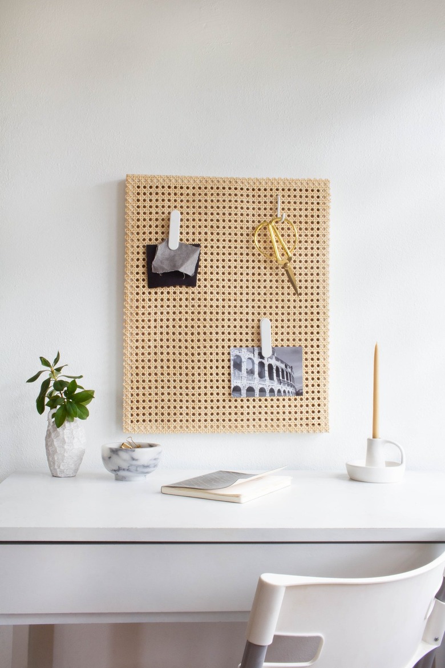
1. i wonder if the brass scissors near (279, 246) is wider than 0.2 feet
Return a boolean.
True
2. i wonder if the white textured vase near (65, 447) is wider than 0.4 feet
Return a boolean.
False
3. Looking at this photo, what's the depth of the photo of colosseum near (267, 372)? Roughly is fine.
Approximately 5 feet.
